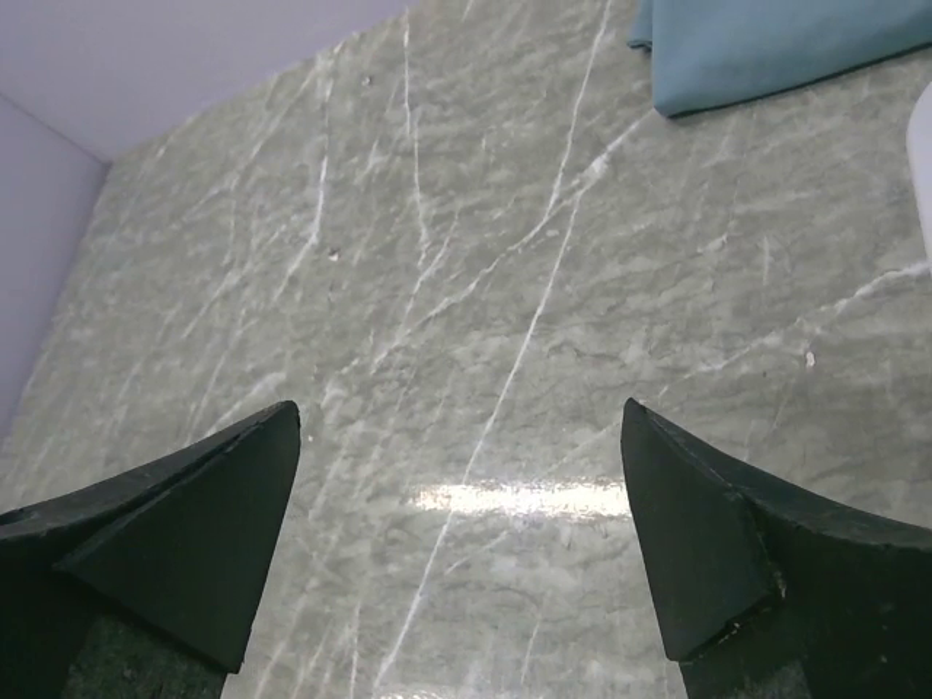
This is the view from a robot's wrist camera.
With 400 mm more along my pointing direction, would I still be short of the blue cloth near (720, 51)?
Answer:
No
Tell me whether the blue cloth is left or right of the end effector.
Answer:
right
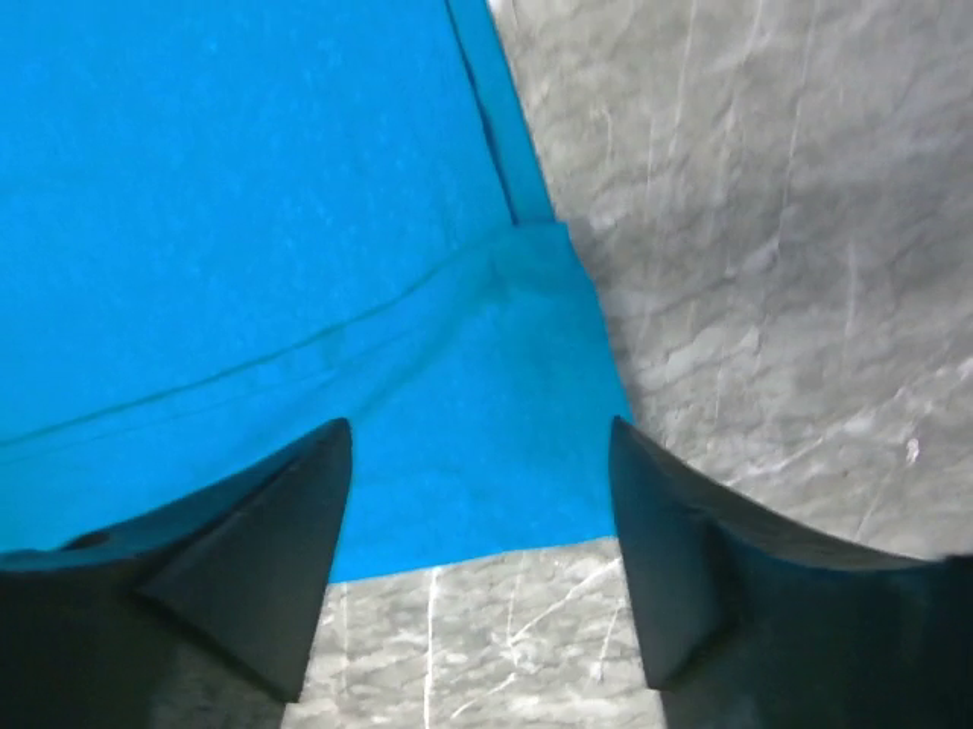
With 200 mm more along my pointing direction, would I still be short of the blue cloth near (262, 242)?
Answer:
No
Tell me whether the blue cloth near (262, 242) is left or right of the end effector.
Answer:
left
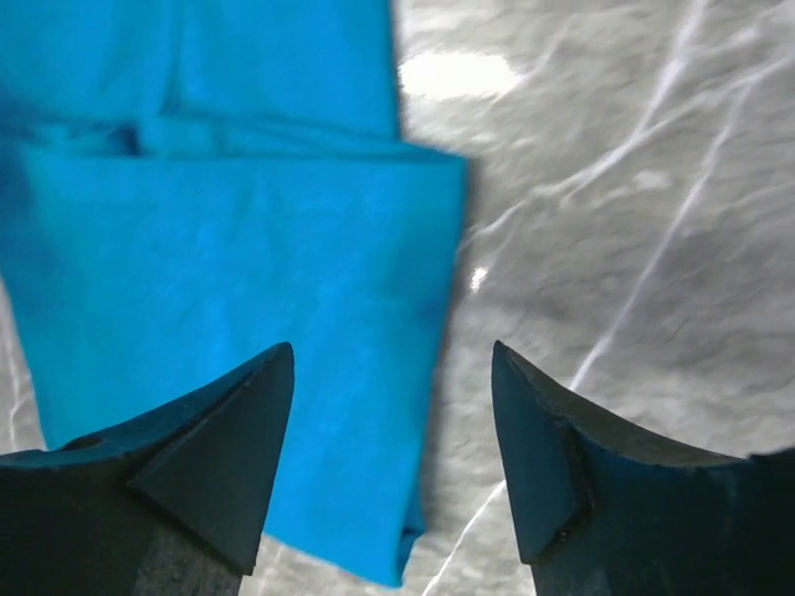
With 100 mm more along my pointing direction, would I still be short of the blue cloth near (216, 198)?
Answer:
No
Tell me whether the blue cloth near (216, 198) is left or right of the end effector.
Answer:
left
